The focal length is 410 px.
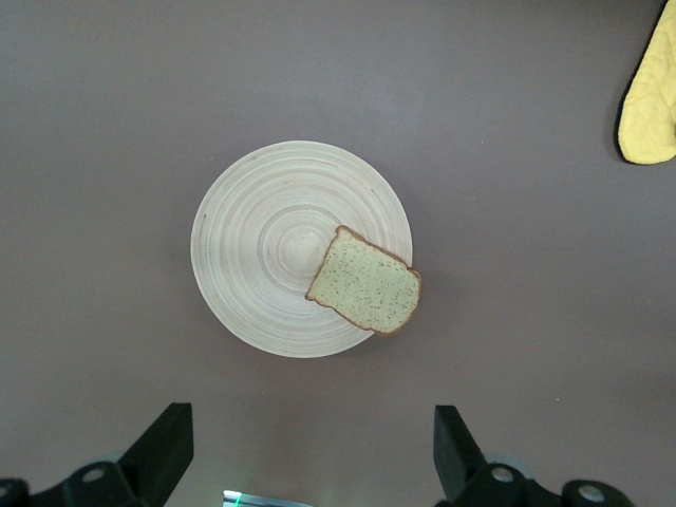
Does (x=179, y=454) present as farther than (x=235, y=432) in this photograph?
No

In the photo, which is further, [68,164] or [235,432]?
[235,432]

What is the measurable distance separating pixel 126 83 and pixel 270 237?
27.9 cm

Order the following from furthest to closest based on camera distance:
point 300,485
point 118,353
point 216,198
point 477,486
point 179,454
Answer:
point 300,485, point 118,353, point 216,198, point 179,454, point 477,486

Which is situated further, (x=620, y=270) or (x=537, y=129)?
(x=620, y=270)

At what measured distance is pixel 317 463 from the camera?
659 mm

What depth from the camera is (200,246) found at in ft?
1.820

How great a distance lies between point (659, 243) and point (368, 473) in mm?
560

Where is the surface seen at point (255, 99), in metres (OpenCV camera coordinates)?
(-0.115, -0.212, 0.546)

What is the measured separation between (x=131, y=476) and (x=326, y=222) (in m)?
0.474

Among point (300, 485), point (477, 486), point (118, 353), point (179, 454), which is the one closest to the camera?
point (477, 486)

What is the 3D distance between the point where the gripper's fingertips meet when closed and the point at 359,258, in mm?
395

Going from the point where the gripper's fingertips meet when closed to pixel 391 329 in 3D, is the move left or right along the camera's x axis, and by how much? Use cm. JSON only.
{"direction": "right", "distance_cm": 7.7}

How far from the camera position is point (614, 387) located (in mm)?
625

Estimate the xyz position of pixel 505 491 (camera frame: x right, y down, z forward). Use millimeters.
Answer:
(39, 56, 97)

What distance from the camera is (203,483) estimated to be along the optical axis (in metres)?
0.669

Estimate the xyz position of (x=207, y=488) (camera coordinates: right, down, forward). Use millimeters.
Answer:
(-221, 381, 671)

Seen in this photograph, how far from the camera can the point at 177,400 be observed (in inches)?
25.14

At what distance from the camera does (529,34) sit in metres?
0.523

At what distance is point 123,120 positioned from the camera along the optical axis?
1.810 ft

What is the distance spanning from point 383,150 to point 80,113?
41.4 centimetres

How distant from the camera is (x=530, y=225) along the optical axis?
22.67 inches

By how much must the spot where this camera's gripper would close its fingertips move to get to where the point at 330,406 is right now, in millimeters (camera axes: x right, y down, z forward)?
(-7, 169, 475)

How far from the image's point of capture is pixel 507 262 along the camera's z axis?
58.7 centimetres

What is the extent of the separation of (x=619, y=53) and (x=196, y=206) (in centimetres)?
60.0

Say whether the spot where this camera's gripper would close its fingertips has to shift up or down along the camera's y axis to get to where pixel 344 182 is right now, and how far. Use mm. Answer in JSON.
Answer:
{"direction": "up", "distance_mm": 163}

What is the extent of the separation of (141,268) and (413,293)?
39.3 cm
